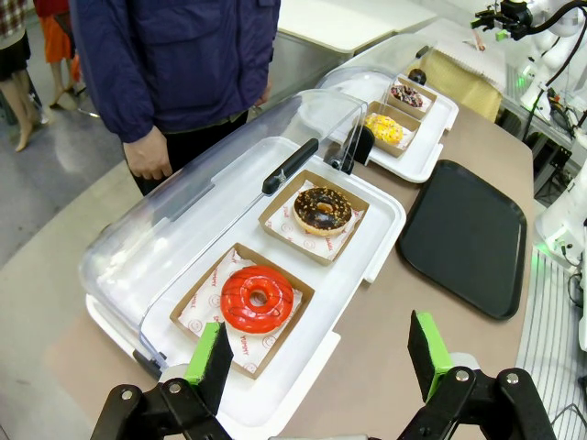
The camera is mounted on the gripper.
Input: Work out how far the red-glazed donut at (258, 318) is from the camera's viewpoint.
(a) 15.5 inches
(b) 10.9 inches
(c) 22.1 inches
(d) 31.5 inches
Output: a
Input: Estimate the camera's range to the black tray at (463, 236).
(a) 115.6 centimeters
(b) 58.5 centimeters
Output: b
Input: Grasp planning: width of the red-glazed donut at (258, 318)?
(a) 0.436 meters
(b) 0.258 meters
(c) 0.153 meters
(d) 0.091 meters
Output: d
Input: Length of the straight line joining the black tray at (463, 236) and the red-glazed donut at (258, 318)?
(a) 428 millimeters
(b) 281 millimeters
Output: a
